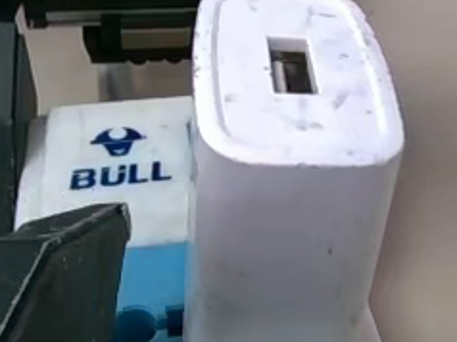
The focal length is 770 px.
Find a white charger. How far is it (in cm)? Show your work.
Location: (288, 196)
Edges: (190, 201), (388, 206)
Span in the image = √((388 − 190)² + (206 − 201)²) = 198 px
True span ≈ 2.5 cm
Depth = focal length × true span / span in the image = 770 × 2.5 / 198 = 9.7 cm
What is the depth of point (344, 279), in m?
0.100
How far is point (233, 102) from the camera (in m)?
0.095
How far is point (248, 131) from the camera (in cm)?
9.1
